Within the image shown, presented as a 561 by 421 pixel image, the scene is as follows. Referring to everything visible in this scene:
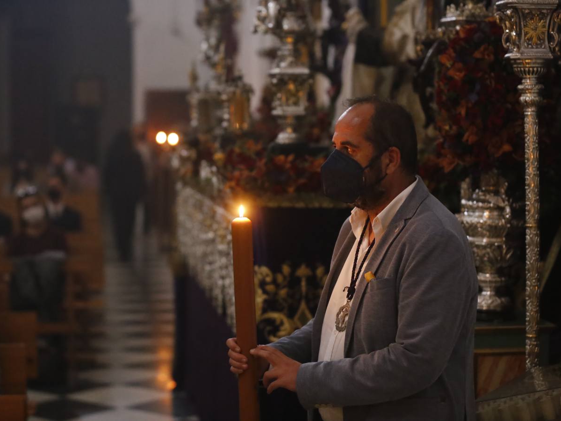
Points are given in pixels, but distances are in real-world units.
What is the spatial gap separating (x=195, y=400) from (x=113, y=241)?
19.4 metres

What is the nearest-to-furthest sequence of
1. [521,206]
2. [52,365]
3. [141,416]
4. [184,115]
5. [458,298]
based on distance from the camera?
[458,298], [521,206], [141,416], [52,365], [184,115]

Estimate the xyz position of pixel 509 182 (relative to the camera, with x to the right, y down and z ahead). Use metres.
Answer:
(0.88, -0.11, 6.24)

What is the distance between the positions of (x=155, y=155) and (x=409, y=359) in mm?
25936

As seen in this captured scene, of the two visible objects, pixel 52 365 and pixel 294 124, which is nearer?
pixel 294 124

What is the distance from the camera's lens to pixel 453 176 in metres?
6.64

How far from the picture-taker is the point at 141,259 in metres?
26.2

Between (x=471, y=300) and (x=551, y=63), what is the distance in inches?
86.1

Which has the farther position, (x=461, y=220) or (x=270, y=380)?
(x=461, y=220)

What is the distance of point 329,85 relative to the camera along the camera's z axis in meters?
12.6

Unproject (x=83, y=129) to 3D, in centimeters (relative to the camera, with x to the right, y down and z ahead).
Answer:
(-478, -197, 3953)

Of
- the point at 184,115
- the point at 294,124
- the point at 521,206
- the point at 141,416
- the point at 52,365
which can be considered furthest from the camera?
the point at 184,115

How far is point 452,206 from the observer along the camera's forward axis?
7.23 metres

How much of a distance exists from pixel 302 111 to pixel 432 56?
5.37ft

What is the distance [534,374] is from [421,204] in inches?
57.1

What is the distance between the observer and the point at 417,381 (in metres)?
3.75

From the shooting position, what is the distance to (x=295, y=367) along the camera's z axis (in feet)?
13.0

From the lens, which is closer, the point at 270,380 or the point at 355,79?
the point at 270,380

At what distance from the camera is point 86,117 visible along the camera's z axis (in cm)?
3948

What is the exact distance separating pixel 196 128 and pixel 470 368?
928cm

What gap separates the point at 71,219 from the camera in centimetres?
1819

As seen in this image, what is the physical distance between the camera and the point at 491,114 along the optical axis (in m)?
5.97

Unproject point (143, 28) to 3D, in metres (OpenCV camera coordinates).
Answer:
(-3.09, -4.09, 36.65)
